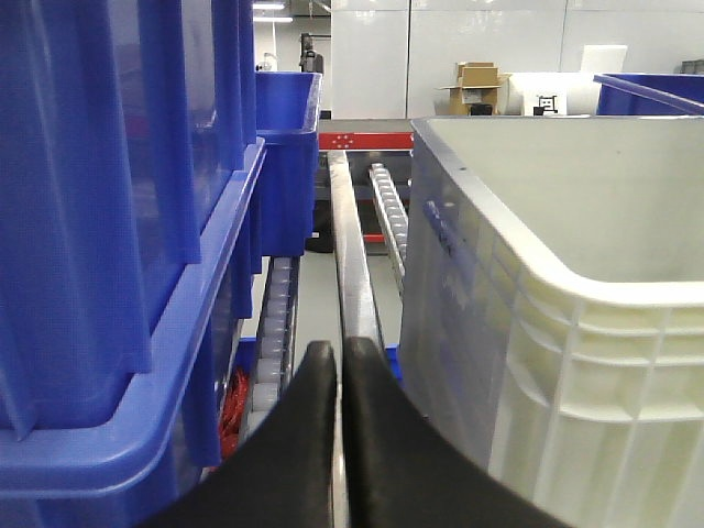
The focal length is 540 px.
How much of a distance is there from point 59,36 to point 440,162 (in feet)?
0.715

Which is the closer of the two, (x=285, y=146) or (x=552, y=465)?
(x=552, y=465)

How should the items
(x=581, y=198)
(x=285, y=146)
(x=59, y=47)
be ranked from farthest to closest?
(x=285, y=146)
(x=581, y=198)
(x=59, y=47)

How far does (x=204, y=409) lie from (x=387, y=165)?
82.6cm

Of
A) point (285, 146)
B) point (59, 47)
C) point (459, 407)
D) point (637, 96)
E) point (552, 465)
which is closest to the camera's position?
point (59, 47)

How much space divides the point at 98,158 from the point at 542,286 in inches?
6.15

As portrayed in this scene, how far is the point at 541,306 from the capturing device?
0.191 m

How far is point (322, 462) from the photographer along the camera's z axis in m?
0.073

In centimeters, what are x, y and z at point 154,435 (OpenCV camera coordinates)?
(-6.5, 6.9, 19.4)

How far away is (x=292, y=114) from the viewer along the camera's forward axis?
93.9 centimetres

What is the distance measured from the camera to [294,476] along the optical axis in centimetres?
6.9

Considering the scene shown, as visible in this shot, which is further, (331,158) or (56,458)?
(331,158)

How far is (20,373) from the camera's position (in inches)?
7.04

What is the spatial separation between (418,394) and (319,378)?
0.316 m

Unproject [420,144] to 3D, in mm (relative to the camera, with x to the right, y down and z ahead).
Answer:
(57, -67, 378)

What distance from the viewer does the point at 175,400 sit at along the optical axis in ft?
0.708

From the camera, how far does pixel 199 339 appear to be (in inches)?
10.15

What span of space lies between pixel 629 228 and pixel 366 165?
26.18 inches

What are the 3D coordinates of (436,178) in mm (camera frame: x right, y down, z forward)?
(59, -38, 332)

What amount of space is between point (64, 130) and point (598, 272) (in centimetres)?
43.7

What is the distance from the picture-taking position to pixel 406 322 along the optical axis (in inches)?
17.74

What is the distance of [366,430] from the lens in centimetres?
8.2
